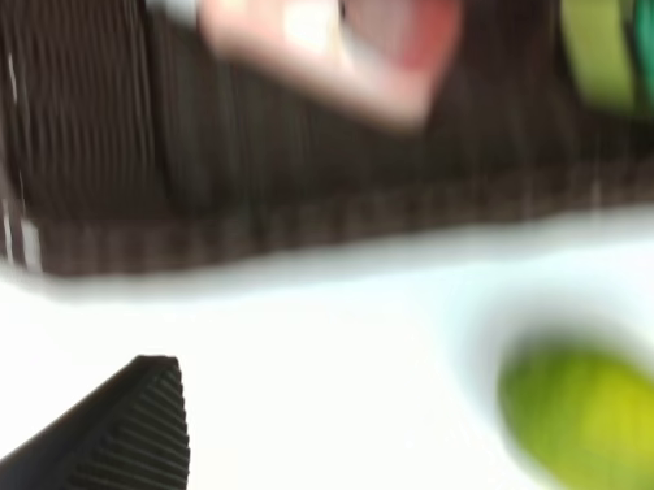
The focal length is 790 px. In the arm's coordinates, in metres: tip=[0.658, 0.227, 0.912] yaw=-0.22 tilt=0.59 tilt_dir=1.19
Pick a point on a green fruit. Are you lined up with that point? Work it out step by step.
Green fruit: pixel (587, 420)
Going straight down, the gripper lands at: (373, 348)
Error right in the image ≈ 0.066 m
Error up in the image ≈ -0.023 m
Image right, in the arm's axes = (cos(yaw), sin(yaw)) = (cos(-0.22), sin(-0.22)) = (0.976, -0.218)
Image up, in the arm's axes = (-sin(yaw), cos(yaw)) = (0.218, 0.976)
Move = error right × image right + error up × image up = 0.066 × (0.976, -0.218) + (-0.023) × (0.218, 0.976) = (0.059, -0.037) m
Goal = tip + move = (0.658, 0.227) + (0.059, -0.037) = (0.717, 0.190) m
Length of the move = √(0.059² + (-0.037)²) = 0.070 m
Lined up (within 0.02 m)? 0.070 ≥ 0.02, so no
